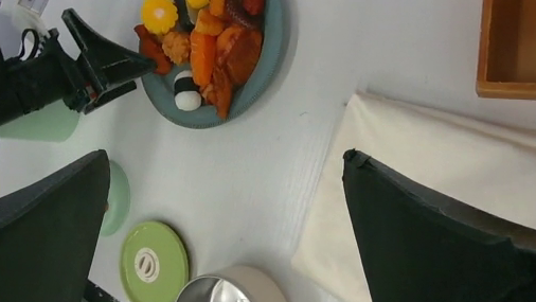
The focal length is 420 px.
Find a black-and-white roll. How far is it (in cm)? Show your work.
Location: (185, 92)
Edge pixels: (180, 73), (191, 110)
Apparent span = √((191 − 180)² + (110 − 73)²) = 39 px
Actual span ≈ 4.9 cm
Distance from the camera = focal length × actual span ÷ apparent span = 420 × 4.9 ÷ 39 = 52.8 cm
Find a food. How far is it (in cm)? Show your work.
Location: (177, 41)
Edge pixels: (176, 31), (176, 64)
Apparent span = 64 − 31 = 33 px
Actual span ≈ 4.0 cm
Distance from the camera = focal length × actual span ÷ apparent span = 420 × 4.0 ÷ 33 = 50.9 cm
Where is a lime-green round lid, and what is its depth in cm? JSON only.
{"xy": [153, 262], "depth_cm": 52.5}
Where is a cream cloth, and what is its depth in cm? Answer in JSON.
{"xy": [508, 172], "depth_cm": 32.0}
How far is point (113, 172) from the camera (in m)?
0.583
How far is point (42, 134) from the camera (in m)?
0.625
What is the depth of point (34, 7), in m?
0.475
